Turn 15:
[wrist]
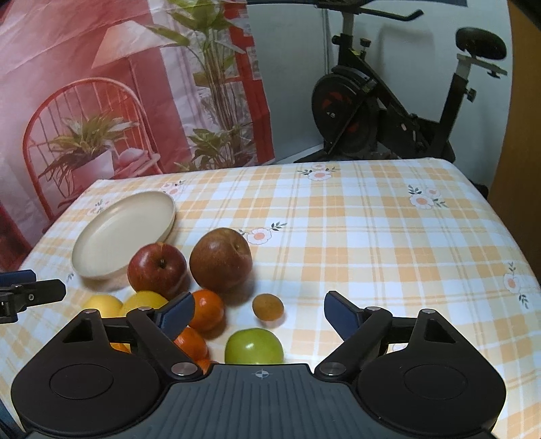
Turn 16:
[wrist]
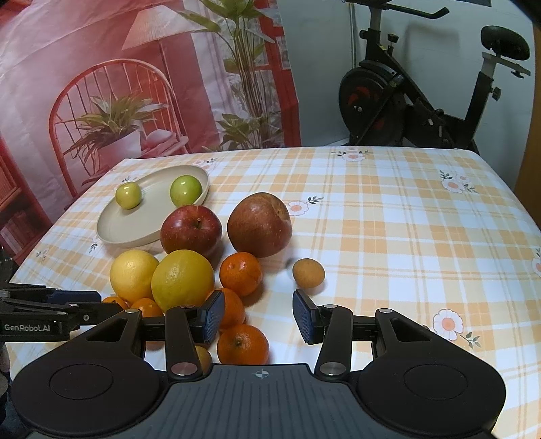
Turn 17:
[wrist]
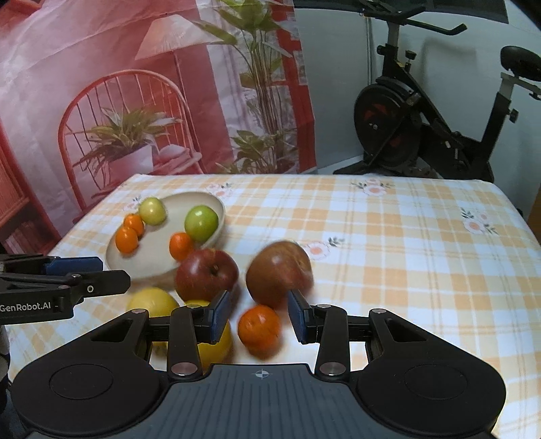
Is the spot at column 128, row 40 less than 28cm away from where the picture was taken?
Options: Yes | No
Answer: No
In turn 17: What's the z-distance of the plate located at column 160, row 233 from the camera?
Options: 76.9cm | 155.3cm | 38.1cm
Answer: 38.1cm
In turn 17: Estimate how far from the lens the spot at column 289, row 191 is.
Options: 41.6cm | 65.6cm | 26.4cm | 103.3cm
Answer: 41.6cm
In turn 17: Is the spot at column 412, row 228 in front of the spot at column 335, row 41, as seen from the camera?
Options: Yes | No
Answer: Yes
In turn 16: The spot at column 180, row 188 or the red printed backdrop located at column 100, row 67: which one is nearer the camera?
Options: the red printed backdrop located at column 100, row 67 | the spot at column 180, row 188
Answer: the spot at column 180, row 188
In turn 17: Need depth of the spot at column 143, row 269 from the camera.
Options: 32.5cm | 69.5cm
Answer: 32.5cm
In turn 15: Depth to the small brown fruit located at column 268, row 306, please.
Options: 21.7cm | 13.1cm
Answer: 21.7cm
